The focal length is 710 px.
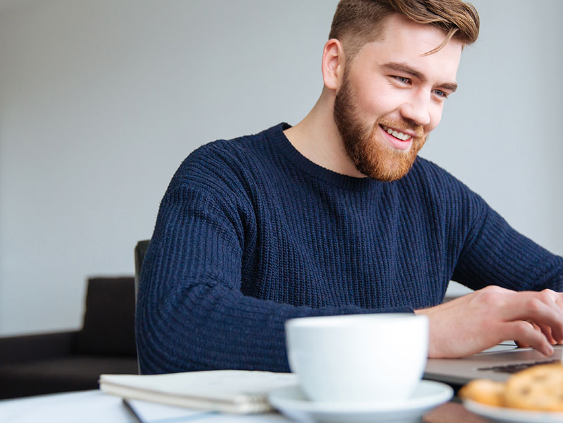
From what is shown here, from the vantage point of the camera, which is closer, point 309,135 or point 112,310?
point 309,135

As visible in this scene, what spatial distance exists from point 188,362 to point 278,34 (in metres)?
3.25

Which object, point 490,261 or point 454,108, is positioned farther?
point 454,108

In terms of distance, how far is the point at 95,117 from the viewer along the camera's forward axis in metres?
4.93

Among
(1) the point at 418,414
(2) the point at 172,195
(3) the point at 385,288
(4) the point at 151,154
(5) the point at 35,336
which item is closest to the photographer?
(1) the point at 418,414

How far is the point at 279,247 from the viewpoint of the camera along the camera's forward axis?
4.25 feet

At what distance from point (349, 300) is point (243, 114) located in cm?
280

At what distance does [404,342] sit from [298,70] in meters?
3.40

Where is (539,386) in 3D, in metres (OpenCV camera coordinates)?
(0.15, 0.10, 0.42)

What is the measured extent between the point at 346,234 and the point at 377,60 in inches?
13.3

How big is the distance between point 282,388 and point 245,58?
3.59m

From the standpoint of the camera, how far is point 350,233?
1.37 metres

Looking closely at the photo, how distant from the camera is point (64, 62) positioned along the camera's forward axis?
17.1ft

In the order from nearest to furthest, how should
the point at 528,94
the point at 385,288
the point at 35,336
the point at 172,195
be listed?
the point at 172,195 → the point at 385,288 → the point at 528,94 → the point at 35,336

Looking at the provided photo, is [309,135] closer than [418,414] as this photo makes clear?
No

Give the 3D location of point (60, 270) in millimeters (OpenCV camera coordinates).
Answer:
(-1588, 423, 5180)

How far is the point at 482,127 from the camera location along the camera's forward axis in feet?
10.1

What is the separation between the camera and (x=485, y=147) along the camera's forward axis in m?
3.05

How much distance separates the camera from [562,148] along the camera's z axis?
281 centimetres

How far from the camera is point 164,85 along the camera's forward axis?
14.7 feet

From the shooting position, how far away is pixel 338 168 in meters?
1.45

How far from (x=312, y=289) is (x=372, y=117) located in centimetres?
35

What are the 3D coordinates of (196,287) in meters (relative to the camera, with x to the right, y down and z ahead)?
(-0.10, 0.09, 0.87)
